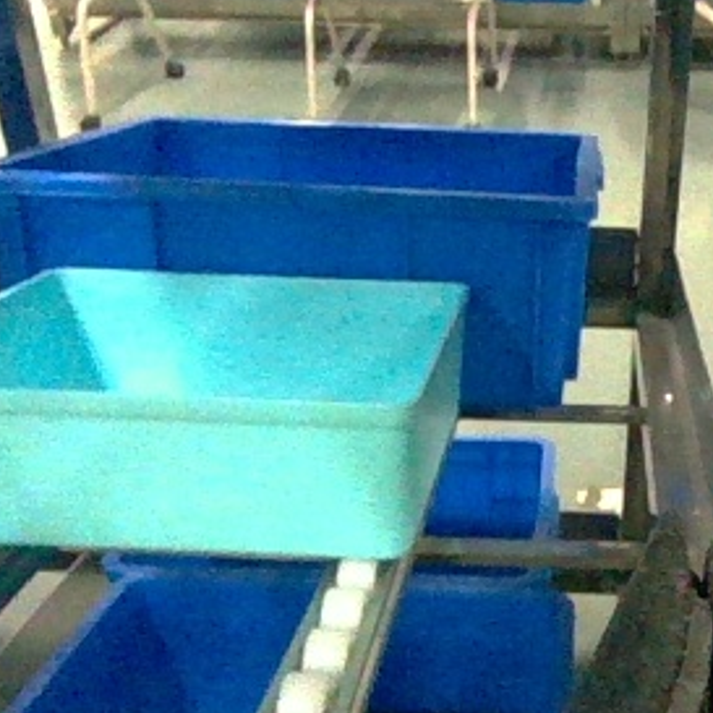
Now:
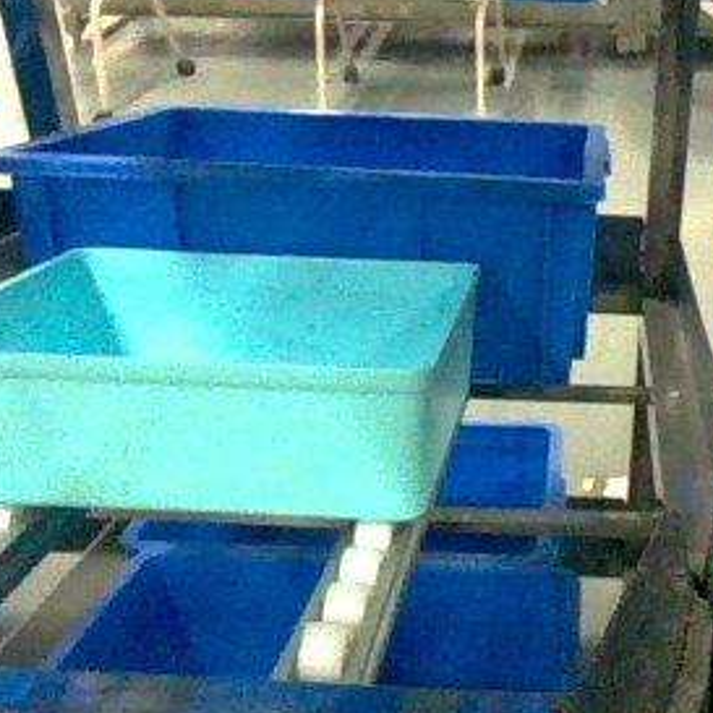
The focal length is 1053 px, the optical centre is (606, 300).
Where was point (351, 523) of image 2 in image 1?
[334, 561]
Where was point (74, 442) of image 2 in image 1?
[44, 478]
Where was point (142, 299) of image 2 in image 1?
[118, 323]
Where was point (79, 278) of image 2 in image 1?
[53, 301]
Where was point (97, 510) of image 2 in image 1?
[70, 547]
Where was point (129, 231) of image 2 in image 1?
[105, 250]
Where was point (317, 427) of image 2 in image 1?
[298, 461]
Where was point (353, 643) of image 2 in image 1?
[335, 694]
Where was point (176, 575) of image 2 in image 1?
[158, 601]
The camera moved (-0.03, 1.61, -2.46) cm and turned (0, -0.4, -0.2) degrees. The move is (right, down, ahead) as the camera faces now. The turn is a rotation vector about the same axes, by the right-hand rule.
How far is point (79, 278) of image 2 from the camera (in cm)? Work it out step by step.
In image 1: (53, 301)
Lens distortion: small
With the camera's turn undone = (53, 301) rotated by (0, 0.4, 0.2) degrees = (62, 299)
Parallax in y = 299 - 278 = 21 px
Pixels from centre = 299 - 300 = -1 px
Depth = (focal length * move down - pixels from centre * move ahead) / parallax = (1053 * 1.61 - (-1) * (-2.46)) / 21 = (1695.33 - 2.46) / 21 = 1692.87 / 21 = 80.6 cm
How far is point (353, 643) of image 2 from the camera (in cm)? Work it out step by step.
In image 1: (335, 694)
Lens distortion: small
With the camera's turn undone = (335, 694) rotated by (0, 0.4, 0.2) degrees = (341, 692)
Parallax in y = 692 - 643 = 49 px
Pixels from centre = 692 - 300 = 392 px
Depth = (focal length * move down - pixels from centre * move ahead) / parallax = (1053 * 1.61 - 392 * (-2.46)) / 49 = (1695.33 - (-964.32)) / 49 = 2659.65 / 49 = 54.3 cm
